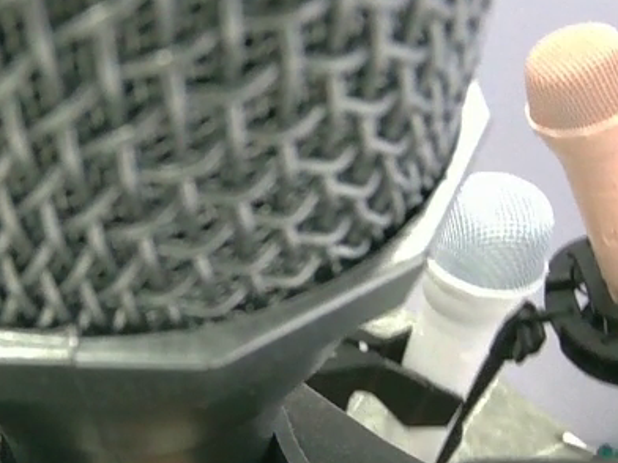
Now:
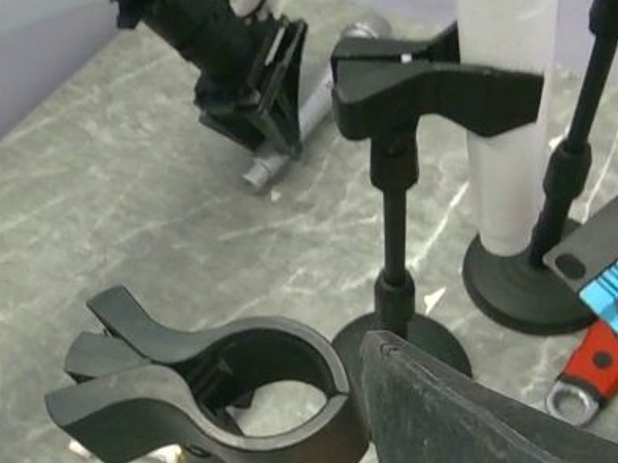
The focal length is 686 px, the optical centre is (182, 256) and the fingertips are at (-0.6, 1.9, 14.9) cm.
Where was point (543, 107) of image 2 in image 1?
[454, 418]
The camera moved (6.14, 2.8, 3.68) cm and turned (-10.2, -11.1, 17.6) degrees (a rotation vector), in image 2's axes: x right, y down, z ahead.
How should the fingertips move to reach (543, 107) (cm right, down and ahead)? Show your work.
In image 1: (454, 418)
Lens distortion: small
With the camera's turn undone = (454, 418) rotated by (10.2, 11.1, -17.6) degrees = (637, 186)
Parallax in x = 637 − 543 = 94 px
Pixels from centre = 637 − 182 = 455 px
Depth = (focal length × move right − pixels from centre × move ahead) / parallax = (686 × 6.14 − 455 × 3.68) / 94 = (4212.04 − 1674.4) / 94 = 2537.64 / 94 = 27.0 cm
Right of the camera = (x − centre x) × depth / focal length = (543 − 182) × 27.0 / 686 = 14.2 cm
Down from the camera = (y − centre y) × depth / focal length = (107 − 256) × 27.0 / 686 = -5.9 cm
From the fingertips = (right, down, depth) − fingertips = (14.2, -5.9, 27.0) − (-0.6, 1.9, 14.9) = (14.8, -7.8, 12.1) cm
Between the fingers? no
